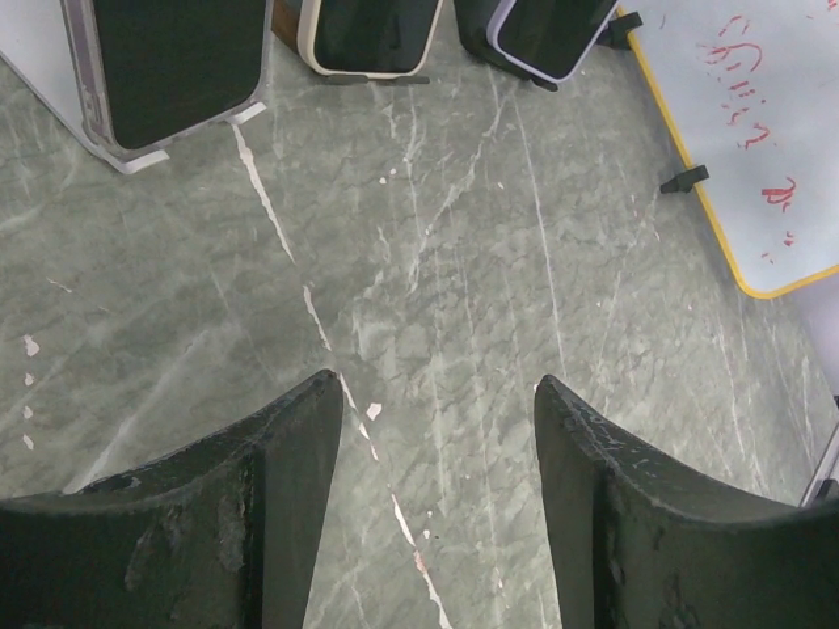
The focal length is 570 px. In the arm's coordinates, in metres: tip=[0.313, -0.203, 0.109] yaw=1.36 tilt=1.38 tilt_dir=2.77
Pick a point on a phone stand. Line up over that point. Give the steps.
Phone stand: pixel (26, 38)
Where the gripper would land: (278, 447)
Offset right in the picture ~ -0.119 m
Offset up in the picture ~ 0.128 m
Picture right, in the arm's axes = (cos(yaw), sin(yaw)) = (cos(1.36), sin(1.36)) = (0.209, 0.978)
Picture up, in the arm's axes = (-sin(yaw), cos(yaw)) = (-0.978, 0.209)
Move = offset right * picture right + offset up * picture up = -0.119 * (0.209, 0.978) + 0.128 * (-0.978, 0.209) = (-0.150, -0.090) m
New position = tip + move = (0.313, -0.203) + (-0.150, -0.090) = (0.163, -0.293) m
Length of the move = sqrt((-0.150)**2 + (-0.090)**2) = 0.175 m
Lined up before moving (within 0.02 m)? 0.175 >= 0.02, so no
